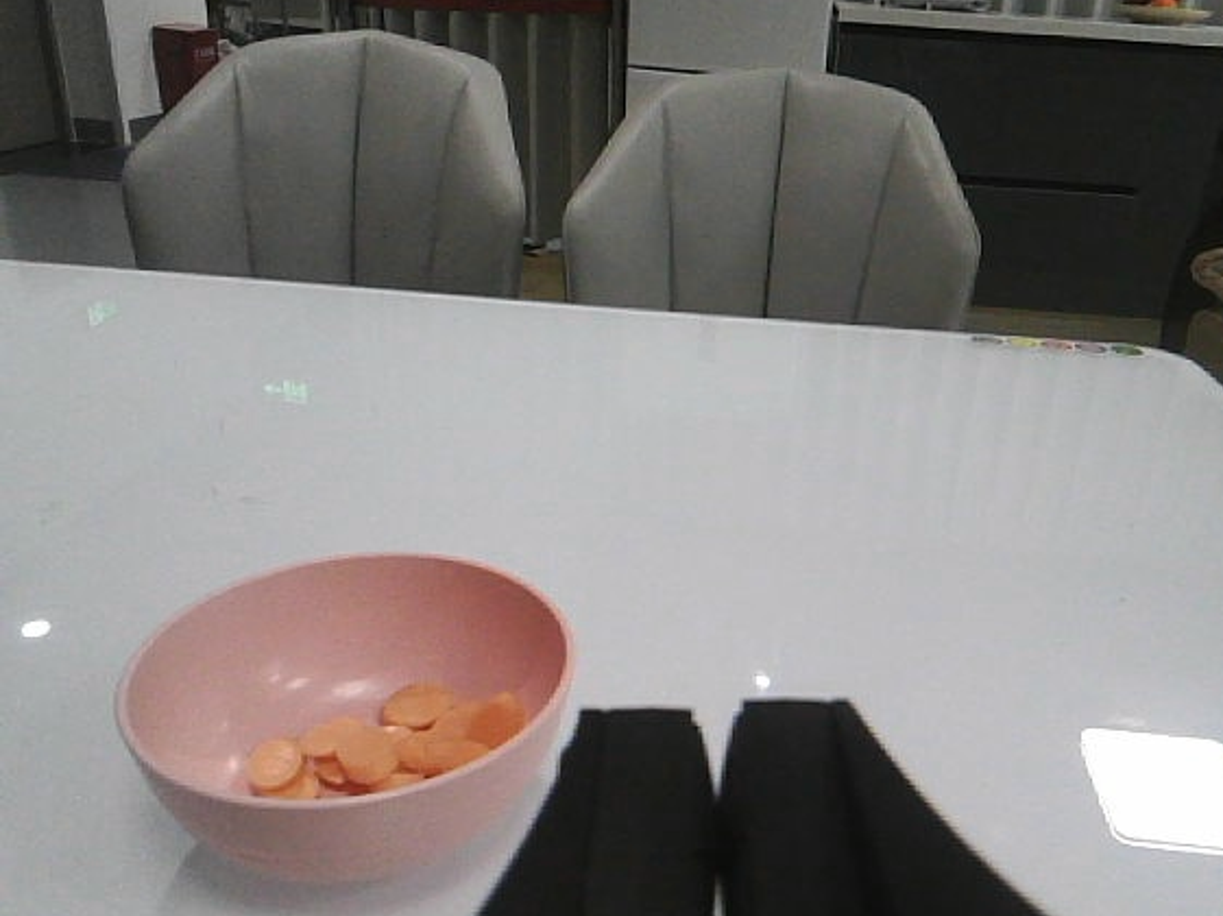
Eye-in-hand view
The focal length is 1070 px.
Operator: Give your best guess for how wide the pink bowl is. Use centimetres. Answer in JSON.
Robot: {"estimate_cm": 12.5}
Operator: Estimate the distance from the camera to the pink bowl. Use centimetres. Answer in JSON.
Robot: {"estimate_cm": 37.8}
